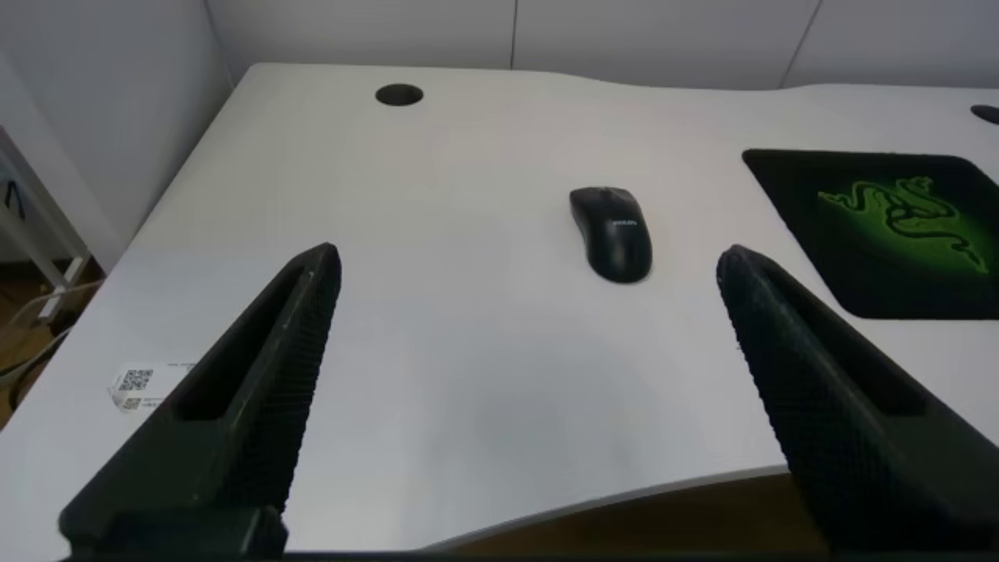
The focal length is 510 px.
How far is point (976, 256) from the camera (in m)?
0.467
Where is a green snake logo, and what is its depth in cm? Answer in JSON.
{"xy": [899, 205], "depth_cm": 51.7}
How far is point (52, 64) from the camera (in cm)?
34.9
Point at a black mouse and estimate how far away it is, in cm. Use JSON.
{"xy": [609, 217], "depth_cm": 42.1}
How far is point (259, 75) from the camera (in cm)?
64.3
